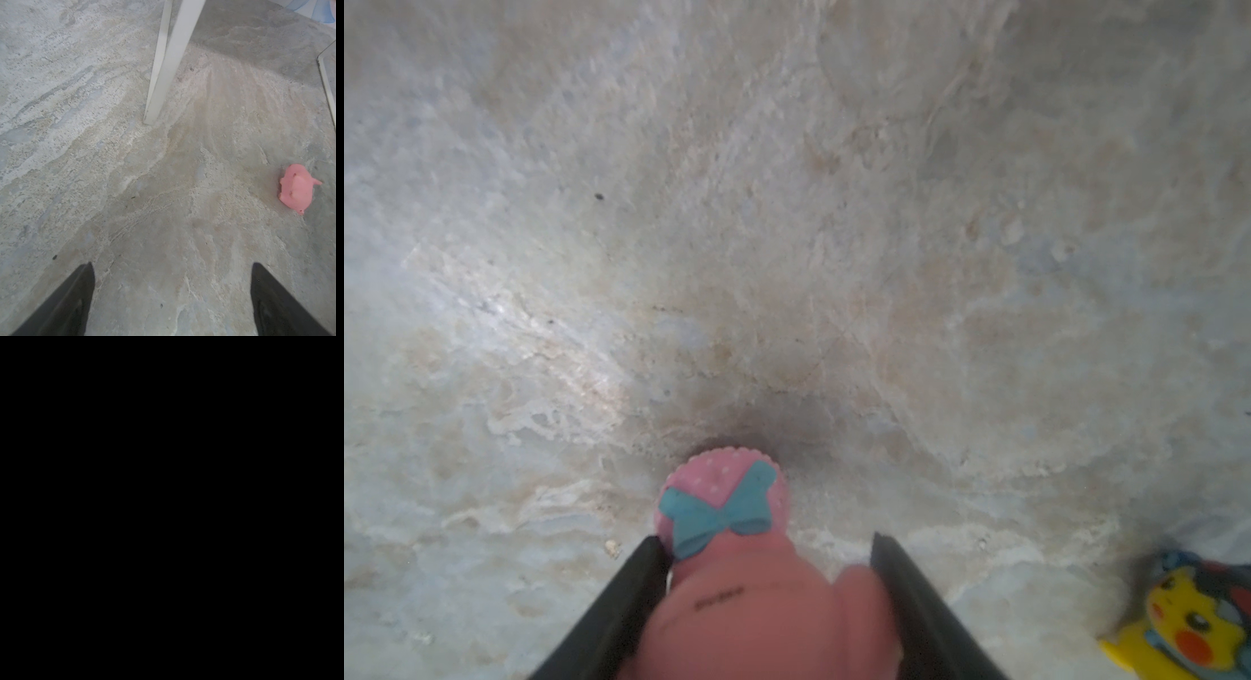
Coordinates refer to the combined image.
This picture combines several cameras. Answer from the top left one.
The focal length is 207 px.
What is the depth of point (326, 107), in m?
0.33
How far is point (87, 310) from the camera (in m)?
0.09
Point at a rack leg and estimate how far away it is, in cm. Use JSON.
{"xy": [168, 62], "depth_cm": 15.0}
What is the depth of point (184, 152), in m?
0.22
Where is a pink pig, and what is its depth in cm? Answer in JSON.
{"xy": [296, 187], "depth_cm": 21.7}
